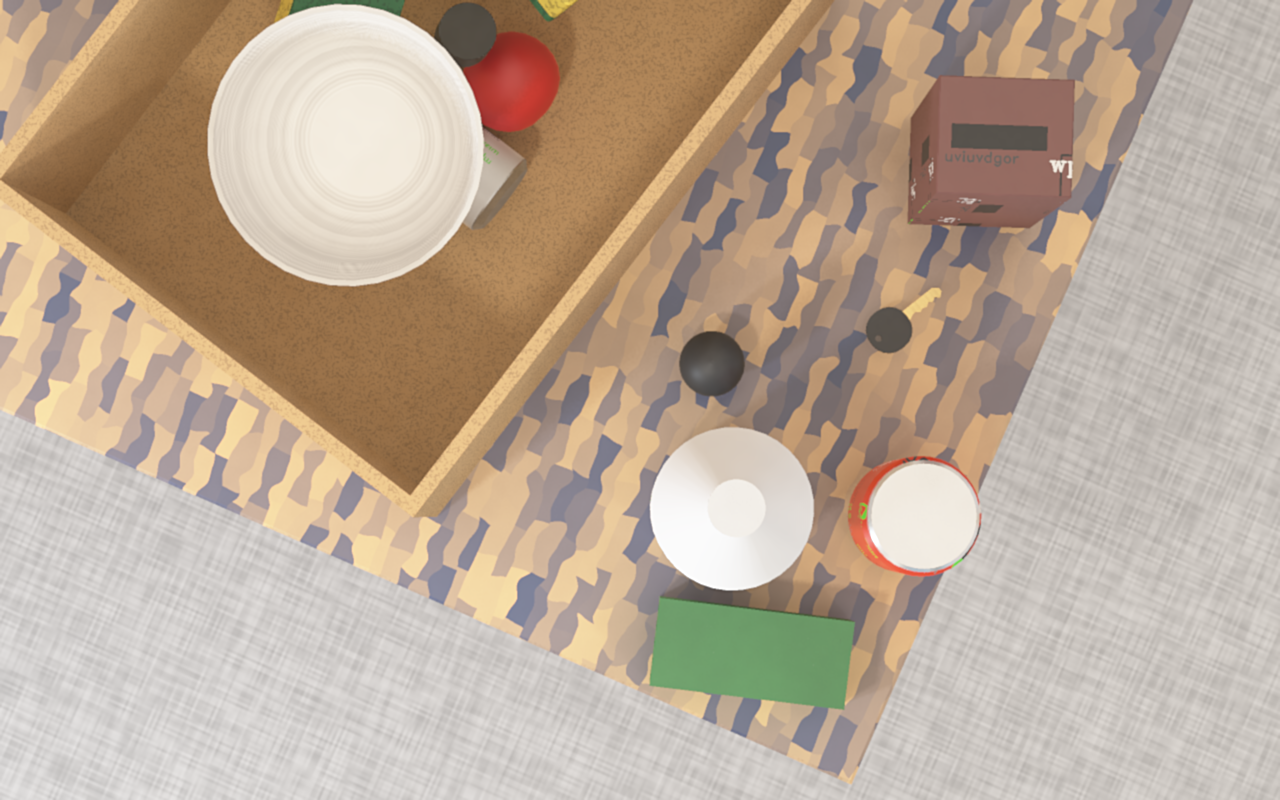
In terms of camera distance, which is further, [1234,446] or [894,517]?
[1234,446]

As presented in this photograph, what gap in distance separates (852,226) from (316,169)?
34.3 centimetres

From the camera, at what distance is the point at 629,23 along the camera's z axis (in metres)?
2.104

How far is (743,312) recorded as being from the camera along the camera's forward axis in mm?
2101

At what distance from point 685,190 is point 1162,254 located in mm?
794

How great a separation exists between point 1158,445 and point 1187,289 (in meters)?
0.127

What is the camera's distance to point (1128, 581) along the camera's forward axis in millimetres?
2757

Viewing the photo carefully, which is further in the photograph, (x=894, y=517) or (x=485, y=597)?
(x=485, y=597)

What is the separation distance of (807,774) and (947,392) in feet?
2.367

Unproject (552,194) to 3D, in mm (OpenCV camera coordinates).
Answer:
(-53, -125, 2101)

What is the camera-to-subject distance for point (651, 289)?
210.2 cm

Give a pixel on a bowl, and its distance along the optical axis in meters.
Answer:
(345, 145), 1.964 meters

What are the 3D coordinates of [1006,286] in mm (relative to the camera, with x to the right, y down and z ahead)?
(223, -69, 2102)

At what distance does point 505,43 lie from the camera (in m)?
2.051

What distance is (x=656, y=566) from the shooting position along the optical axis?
2096 millimetres

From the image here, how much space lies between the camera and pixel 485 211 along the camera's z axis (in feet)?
6.735

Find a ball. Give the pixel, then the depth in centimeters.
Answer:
[711,363], 206.0 centimeters

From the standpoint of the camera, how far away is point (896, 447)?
6.886 feet

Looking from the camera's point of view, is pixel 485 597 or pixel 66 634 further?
pixel 66 634
